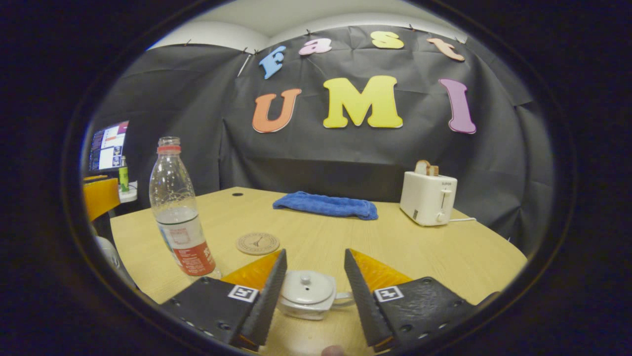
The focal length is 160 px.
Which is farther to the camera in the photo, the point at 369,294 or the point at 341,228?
the point at 341,228

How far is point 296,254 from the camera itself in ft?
0.832

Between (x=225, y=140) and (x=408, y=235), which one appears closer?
(x=408, y=235)

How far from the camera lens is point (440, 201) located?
324mm

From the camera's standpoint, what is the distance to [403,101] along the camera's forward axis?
0.491 metres

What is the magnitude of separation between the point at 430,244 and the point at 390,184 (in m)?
0.352

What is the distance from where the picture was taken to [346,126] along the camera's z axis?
621 mm

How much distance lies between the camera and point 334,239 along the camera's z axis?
323 mm

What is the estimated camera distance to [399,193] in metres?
0.571

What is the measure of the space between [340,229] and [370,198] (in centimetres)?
30.0

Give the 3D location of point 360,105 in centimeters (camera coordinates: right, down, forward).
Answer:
(18.2, -37.2, 58.2)

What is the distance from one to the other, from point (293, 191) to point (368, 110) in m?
0.536

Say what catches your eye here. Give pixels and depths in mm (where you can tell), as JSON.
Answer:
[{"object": "bottle", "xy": [178, 218]}, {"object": "coaster", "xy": [257, 243], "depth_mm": 271}, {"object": "teapot", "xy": [308, 300], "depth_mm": 83}]

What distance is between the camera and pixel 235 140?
81.8 cm

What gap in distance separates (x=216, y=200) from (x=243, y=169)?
0.335m

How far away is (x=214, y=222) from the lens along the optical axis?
1.143 feet

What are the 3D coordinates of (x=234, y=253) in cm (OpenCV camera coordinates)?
(-15.3, 14.9, 22.9)

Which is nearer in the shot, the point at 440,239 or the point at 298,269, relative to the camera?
the point at 298,269
